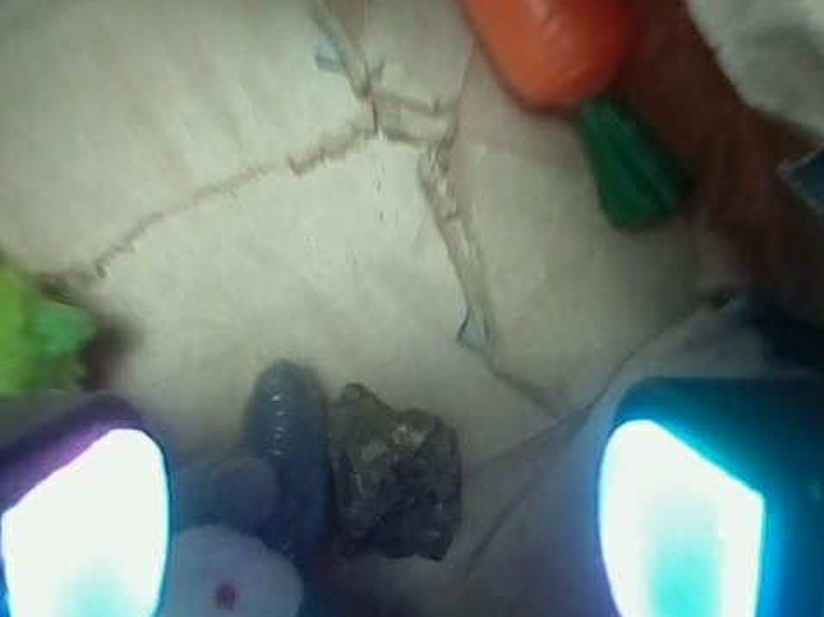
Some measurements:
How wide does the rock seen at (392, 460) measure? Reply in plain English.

About 1.1 inches, judging by the image.

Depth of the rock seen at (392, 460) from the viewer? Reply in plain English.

4.5 inches or so.

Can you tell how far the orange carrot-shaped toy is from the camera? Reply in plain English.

Maybe 4.8 inches.

